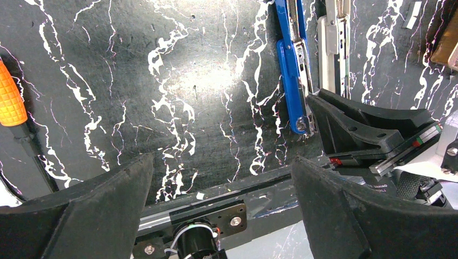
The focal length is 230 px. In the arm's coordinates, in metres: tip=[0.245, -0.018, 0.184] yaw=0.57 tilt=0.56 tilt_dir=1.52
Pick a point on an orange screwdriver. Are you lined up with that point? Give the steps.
Orange screwdriver: pixel (13, 115)
Spot straight below the gripper: (177, 93)
Error right in the image ≈ -0.165 m
Error up in the image ≈ -0.002 m
Image right, in the arm's axes = (cos(yaw), sin(yaw)) = (cos(0.57), sin(0.57)) = (0.842, 0.540)
Image up, in the arm's axes = (-sin(yaw), cos(yaw)) = (-0.540, 0.842)
Move = error right × image right + error up × image up = -0.165 × (0.842, 0.540) + (-0.002) × (-0.540, 0.842) = (-0.138, -0.091) m
Goal = tip + move = (0.245, -0.018) + (-0.138, -0.091) = (0.107, -0.109) m
Distance to move = √((-0.138)² + (-0.091)²) = 0.165 m
Lined up (within 0.02 m)? 0.165 ≥ 0.02, so no
